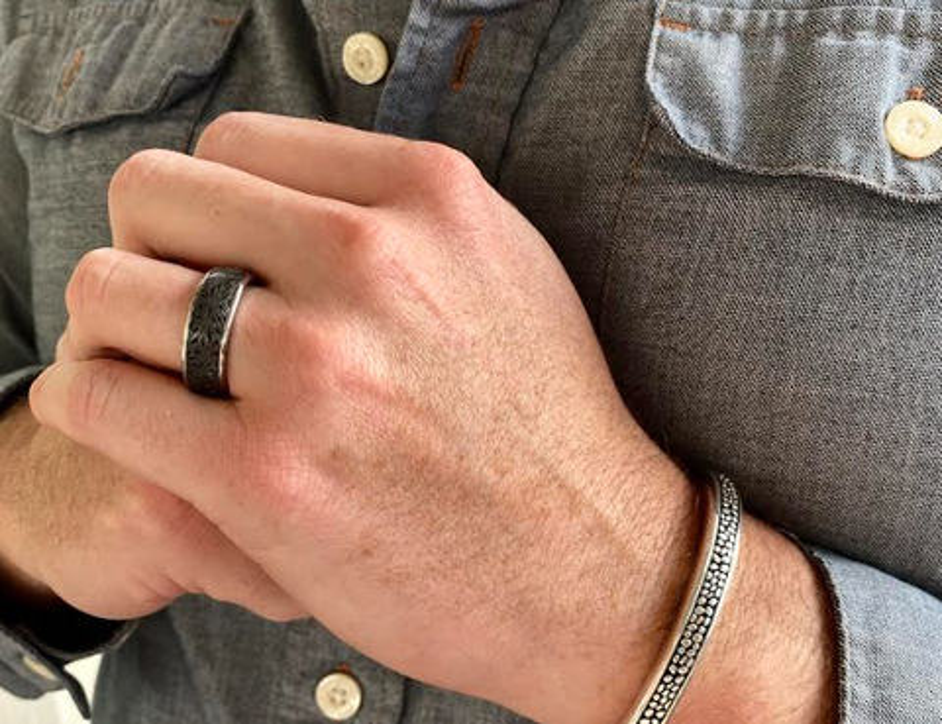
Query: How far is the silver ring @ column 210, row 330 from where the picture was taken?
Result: About 23.2 centimeters from the camera.
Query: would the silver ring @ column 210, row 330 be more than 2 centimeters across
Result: no
